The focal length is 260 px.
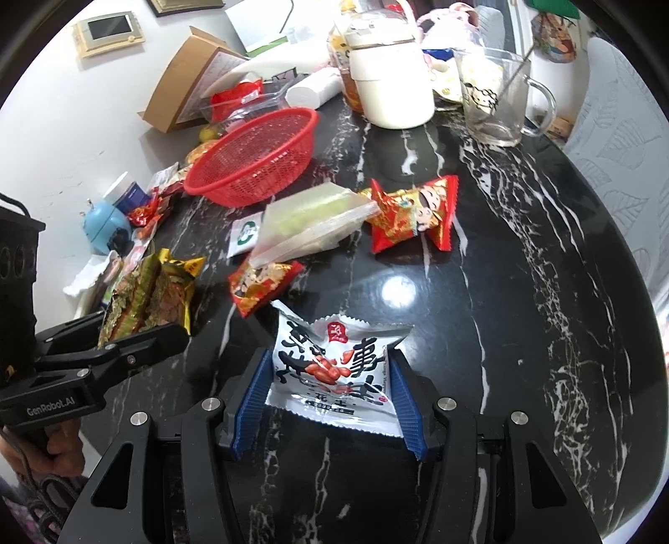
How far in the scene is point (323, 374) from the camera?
101 millimetres

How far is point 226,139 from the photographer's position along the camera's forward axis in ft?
1.019

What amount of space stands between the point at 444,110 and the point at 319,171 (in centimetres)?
21.8

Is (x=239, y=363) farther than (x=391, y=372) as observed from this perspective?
Yes

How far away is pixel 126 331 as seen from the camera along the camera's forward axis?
114 mm

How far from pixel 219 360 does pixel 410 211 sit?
0.173 m

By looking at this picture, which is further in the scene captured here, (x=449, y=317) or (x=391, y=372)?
(x=449, y=317)

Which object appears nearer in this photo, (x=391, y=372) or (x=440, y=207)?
(x=391, y=372)

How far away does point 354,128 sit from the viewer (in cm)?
31.4

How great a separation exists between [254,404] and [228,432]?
0.020 m

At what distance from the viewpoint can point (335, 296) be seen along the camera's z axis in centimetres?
17.8

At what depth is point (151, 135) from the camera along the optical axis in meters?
0.467

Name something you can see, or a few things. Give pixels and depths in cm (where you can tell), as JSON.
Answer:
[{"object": "white peanut packet", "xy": [335, 368], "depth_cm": 10.2}, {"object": "glass mug", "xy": [494, 96]}, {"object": "clear zip bag", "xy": [314, 222]}]

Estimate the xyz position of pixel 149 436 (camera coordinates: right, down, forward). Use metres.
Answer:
(-0.054, 0.045, 0.053)

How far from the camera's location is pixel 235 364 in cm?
17.3

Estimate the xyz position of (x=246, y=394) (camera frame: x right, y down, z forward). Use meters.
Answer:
(-0.029, 0.038, 0.081)

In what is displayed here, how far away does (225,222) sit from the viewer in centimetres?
28.0

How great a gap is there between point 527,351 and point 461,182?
157 mm
